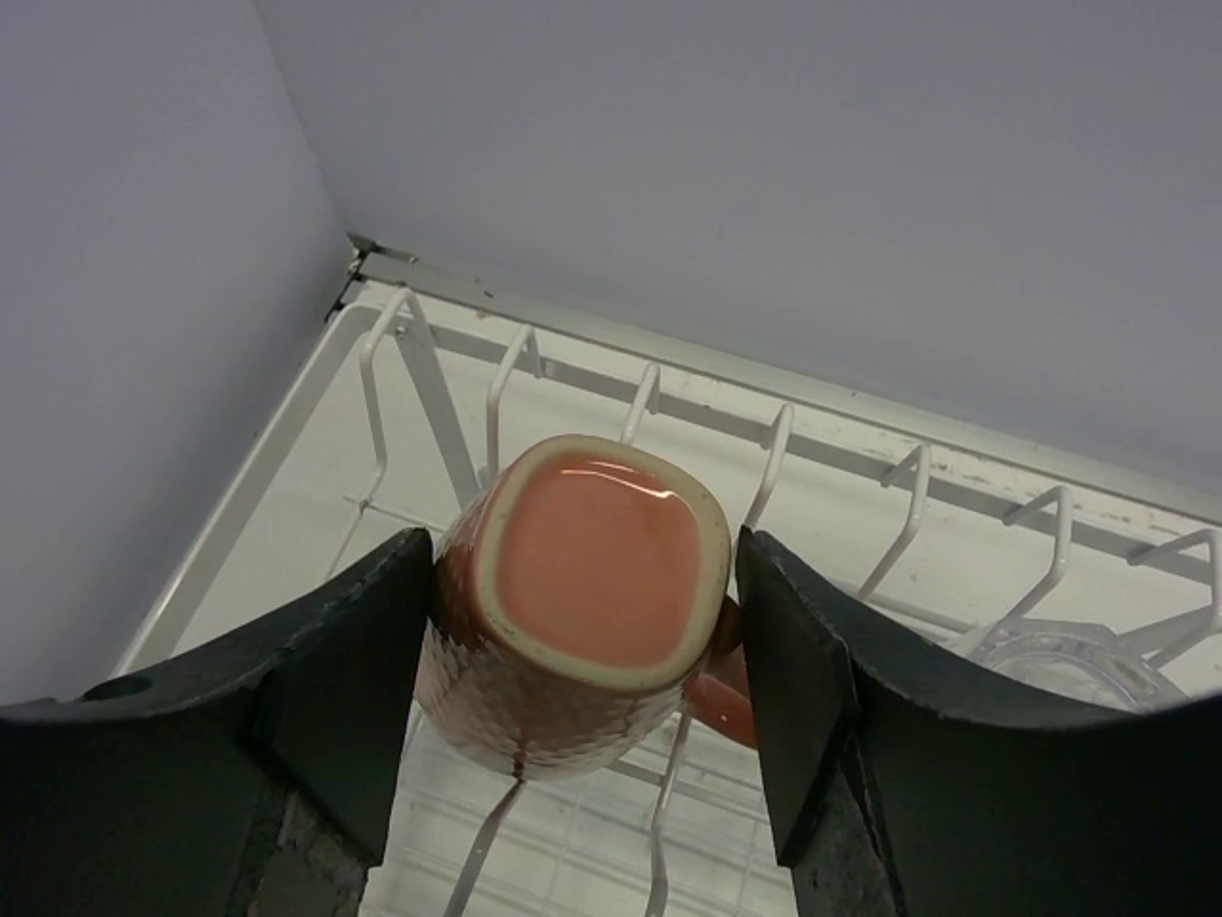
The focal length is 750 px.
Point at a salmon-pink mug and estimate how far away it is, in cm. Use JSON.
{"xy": [583, 616], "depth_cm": 12.6}
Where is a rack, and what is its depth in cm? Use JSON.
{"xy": [957, 488], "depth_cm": 48.5}
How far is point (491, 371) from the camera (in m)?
0.520
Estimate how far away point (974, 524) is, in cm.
47.5
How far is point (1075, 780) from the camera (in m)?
0.046
